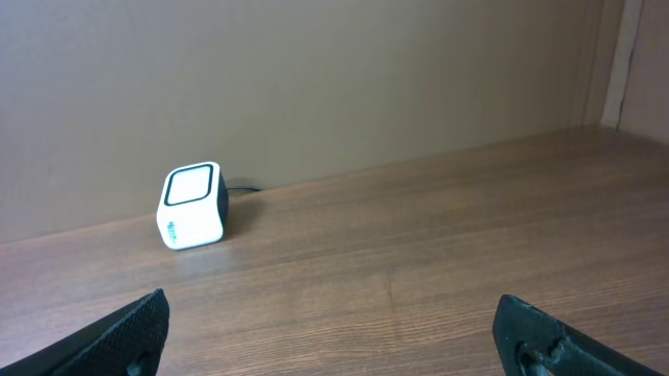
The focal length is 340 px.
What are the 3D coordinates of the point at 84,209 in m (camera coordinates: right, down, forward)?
(-0.457, 0.042, 0.621)

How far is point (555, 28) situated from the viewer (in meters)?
0.563

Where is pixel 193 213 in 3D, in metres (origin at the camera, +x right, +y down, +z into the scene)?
(-0.194, 0.038, 0.478)

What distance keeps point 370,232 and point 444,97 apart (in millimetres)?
298

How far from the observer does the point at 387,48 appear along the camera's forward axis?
0.552 meters

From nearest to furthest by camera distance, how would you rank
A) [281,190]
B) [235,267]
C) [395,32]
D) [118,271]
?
[235,267], [118,271], [395,32], [281,190]

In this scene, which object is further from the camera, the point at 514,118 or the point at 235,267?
the point at 514,118

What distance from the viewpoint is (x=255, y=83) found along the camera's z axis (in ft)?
1.827

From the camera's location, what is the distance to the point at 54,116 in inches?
21.64

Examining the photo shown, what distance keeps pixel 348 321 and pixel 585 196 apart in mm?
357

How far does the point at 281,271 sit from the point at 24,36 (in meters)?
0.518

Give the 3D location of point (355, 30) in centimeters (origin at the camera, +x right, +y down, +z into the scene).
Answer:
(3.9, -24.8, 53.6)

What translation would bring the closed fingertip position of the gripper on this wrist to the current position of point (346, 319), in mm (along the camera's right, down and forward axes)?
(15, 94, 233)

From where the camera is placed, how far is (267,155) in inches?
24.02

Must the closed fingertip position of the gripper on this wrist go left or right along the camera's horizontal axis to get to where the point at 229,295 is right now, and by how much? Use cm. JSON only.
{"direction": "left", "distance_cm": 11.8}

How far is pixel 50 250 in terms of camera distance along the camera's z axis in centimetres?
57.6

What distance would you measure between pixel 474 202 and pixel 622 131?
36.5cm

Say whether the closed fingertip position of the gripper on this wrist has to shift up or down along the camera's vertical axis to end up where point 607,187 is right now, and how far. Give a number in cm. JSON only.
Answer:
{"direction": "up", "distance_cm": 3.4}

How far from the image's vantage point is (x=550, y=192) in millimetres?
465

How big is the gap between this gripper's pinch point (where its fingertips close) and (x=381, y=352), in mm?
225

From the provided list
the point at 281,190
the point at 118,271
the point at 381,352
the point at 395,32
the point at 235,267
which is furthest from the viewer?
the point at 281,190

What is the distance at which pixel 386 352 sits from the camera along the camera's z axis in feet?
0.944

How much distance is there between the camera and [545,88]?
60.5 cm

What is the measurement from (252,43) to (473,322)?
486mm

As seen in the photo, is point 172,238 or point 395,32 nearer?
point 172,238

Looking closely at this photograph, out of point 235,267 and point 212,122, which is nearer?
point 235,267
